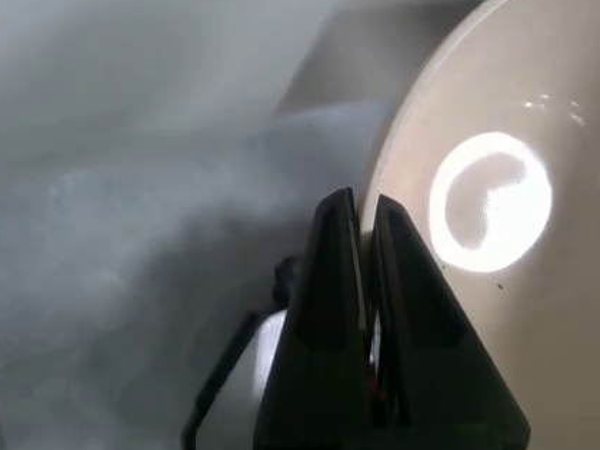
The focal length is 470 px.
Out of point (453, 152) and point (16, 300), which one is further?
point (16, 300)

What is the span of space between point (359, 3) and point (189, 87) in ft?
0.523

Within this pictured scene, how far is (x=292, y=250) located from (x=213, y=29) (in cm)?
47.3

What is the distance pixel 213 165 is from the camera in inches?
28.76

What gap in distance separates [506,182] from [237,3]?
0.212 m

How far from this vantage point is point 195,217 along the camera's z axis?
718 millimetres

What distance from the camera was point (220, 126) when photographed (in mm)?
562

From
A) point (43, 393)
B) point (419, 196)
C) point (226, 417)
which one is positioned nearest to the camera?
point (419, 196)

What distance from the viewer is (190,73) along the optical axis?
383mm

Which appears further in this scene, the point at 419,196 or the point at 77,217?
the point at 77,217

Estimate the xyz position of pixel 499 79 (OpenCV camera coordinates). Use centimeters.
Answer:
(6.4, -4.7, 14.5)

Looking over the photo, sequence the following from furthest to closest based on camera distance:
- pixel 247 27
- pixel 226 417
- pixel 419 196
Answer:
1. pixel 226 417
2. pixel 247 27
3. pixel 419 196

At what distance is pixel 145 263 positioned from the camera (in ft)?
2.284

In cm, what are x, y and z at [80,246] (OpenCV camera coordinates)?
(-30.9, 3.0, 67.3)

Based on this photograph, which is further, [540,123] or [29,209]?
[29,209]

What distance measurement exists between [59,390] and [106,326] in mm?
105

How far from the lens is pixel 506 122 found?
0.521ft

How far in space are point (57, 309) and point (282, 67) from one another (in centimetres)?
47.6

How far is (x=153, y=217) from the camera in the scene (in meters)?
0.702

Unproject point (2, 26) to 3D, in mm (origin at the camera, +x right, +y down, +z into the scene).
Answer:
(-156, -104, 251)

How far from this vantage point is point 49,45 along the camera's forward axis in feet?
0.924

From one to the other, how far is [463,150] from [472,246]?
0.117 ft

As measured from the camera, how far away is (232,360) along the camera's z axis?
1.683ft
